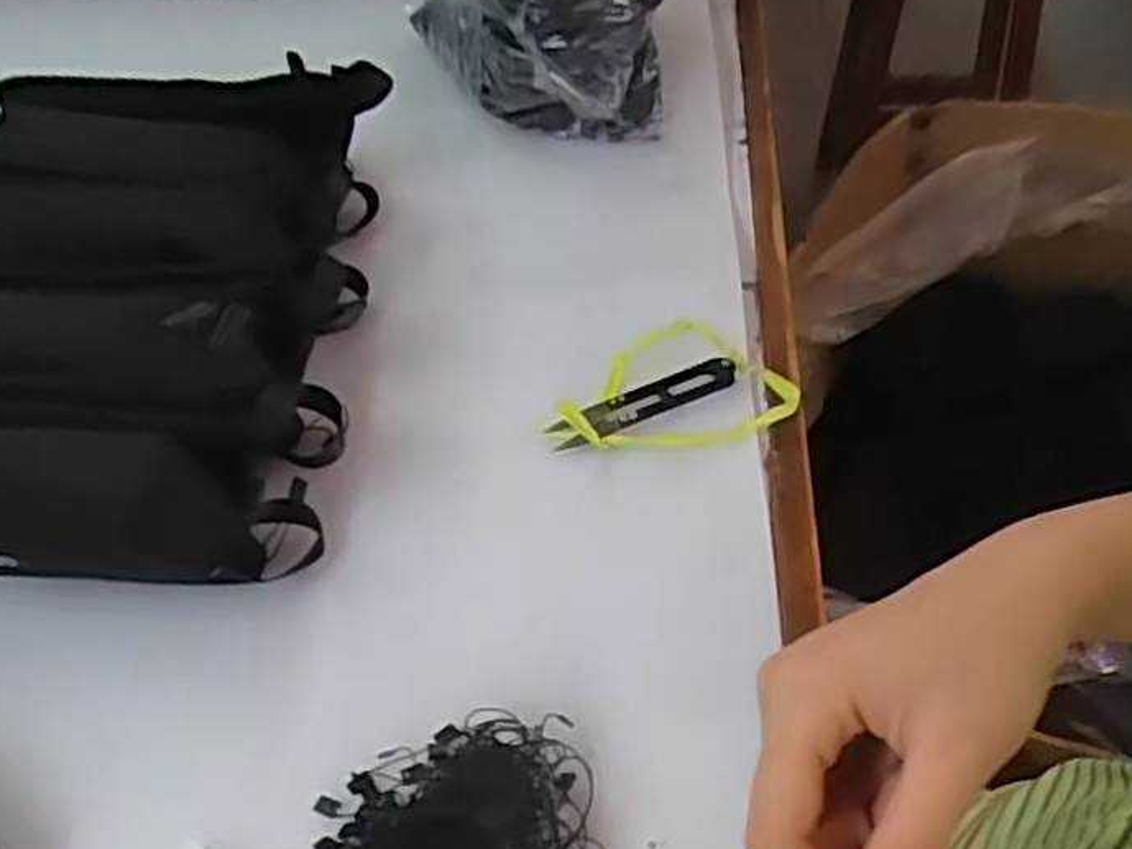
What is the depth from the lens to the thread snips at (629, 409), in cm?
55.7
